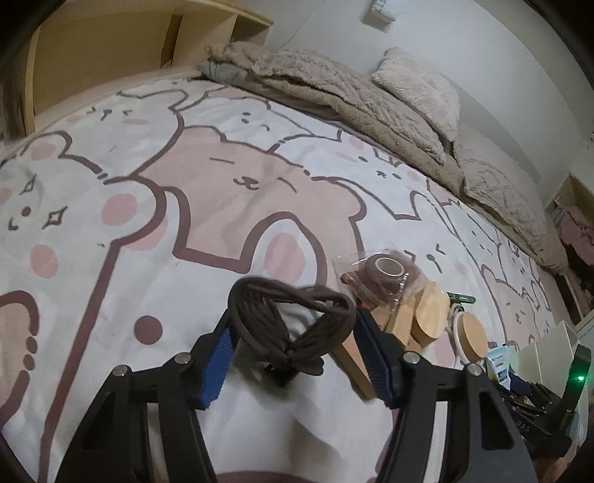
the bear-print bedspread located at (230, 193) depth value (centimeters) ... 24
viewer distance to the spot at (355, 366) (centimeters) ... 15
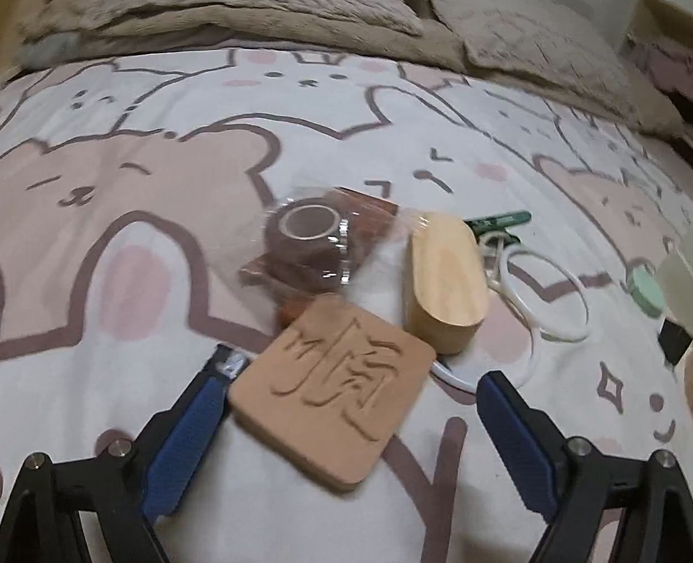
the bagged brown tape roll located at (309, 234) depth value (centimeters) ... 16
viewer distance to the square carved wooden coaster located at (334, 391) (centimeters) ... 13
